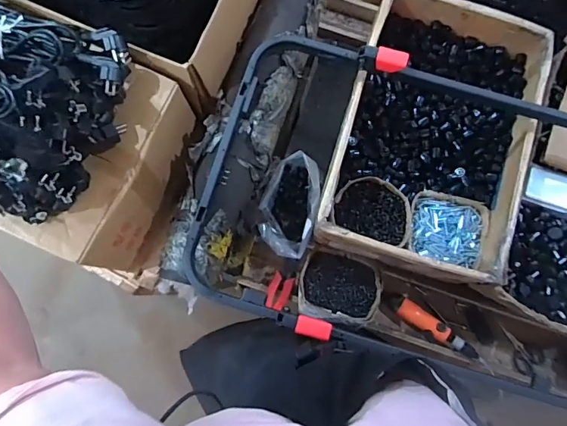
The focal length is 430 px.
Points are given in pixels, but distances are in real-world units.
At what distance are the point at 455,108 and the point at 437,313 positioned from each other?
44.5 cm

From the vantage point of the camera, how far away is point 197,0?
2.442 feet

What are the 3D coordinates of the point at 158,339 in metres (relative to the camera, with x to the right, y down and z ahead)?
(-0.427, 0.433, 1.482)

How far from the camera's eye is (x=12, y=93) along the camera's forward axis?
0.603m

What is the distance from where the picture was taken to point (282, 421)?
362mm

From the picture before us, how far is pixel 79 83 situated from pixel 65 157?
0.114 m

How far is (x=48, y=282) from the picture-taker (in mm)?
1565

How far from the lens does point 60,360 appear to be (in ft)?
5.222

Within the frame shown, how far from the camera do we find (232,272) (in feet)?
3.081

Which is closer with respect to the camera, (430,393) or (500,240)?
(430,393)

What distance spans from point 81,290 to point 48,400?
4.641 ft

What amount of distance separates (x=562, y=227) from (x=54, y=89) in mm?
952

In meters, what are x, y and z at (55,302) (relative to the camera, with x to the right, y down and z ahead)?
(-0.820, 0.321, 1.577)

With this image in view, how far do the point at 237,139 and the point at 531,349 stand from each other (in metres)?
0.767

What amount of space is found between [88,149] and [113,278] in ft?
1.260

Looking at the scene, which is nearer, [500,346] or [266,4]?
[266,4]

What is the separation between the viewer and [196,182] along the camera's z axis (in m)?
0.781

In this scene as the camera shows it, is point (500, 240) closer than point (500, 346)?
Yes

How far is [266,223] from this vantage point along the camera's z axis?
866mm

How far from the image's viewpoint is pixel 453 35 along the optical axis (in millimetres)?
901

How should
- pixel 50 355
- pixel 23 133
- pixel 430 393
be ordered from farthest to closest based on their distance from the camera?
1. pixel 50 355
2. pixel 23 133
3. pixel 430 393

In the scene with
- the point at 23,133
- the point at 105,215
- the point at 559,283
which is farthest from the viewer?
the point at 559,283

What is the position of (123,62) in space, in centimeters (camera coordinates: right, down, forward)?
(-25.6, -24.1, 69.5)
